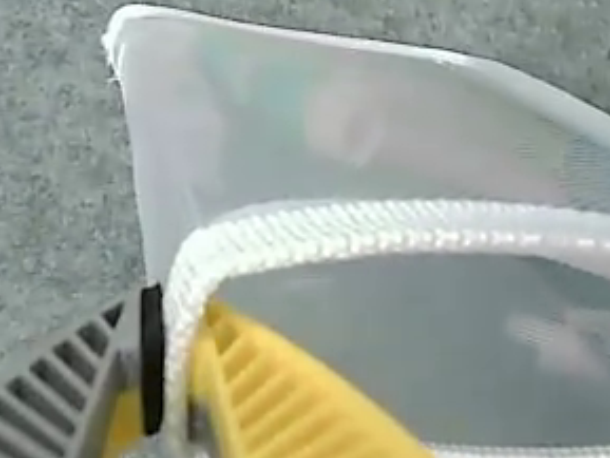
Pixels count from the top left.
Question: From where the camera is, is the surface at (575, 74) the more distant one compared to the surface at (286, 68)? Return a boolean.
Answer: true

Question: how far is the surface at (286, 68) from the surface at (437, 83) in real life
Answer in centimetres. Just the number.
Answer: 5.1

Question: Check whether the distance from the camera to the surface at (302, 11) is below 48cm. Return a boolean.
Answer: true

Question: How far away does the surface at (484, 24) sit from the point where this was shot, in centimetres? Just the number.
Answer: 33.4

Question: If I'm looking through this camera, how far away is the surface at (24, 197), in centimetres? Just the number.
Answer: 29.2

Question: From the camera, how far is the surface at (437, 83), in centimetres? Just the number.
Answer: 31.1

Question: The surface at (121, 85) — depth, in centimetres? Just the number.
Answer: 29.8

